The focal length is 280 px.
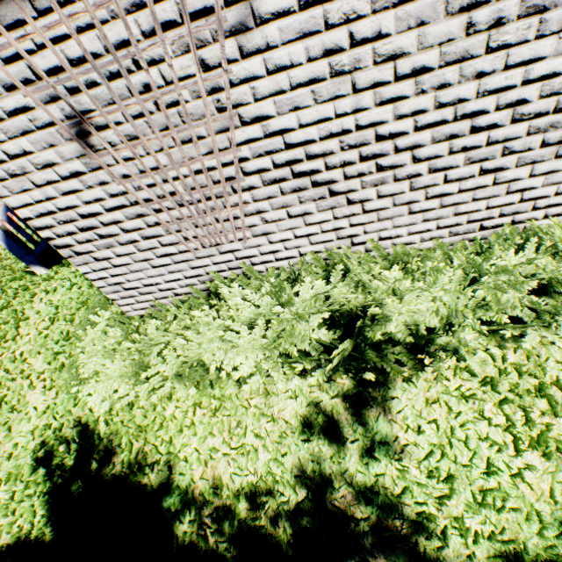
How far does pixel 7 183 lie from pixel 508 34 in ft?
11.9

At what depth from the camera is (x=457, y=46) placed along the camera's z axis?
1648mm

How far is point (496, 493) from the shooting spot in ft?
7.42

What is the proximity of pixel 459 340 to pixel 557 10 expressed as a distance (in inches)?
84.3

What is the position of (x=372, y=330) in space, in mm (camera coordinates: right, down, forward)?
(740, 400, 2266)

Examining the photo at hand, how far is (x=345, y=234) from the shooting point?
2625mm

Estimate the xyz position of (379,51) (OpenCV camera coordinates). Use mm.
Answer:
(585, -1361, 1665)

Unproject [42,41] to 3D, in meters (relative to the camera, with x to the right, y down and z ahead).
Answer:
(-1.39, -1.40, 1.64)

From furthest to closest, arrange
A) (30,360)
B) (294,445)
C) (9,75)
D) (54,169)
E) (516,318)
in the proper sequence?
(30,360) → (294,445) → (516,318) → (54,169) → (9,75)

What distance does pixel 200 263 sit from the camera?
9.55ft

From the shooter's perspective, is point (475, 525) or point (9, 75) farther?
point (475, 525)

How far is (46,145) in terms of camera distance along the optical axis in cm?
206

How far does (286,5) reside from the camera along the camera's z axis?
1.53 meters

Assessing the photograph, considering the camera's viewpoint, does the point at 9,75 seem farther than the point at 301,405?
No

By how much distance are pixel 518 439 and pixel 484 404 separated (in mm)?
329

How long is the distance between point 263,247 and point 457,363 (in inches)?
84.3

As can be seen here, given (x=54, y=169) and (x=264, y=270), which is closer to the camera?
(x=54, y=169)

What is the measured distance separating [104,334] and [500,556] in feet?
13.8

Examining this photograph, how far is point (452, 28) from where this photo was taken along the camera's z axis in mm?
1591

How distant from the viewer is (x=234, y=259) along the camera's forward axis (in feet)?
9.39

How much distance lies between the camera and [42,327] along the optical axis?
4.68 m

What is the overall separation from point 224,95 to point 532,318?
2.93 metres

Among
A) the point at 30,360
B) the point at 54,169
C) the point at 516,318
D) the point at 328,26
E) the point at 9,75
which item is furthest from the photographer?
the point at 30,360
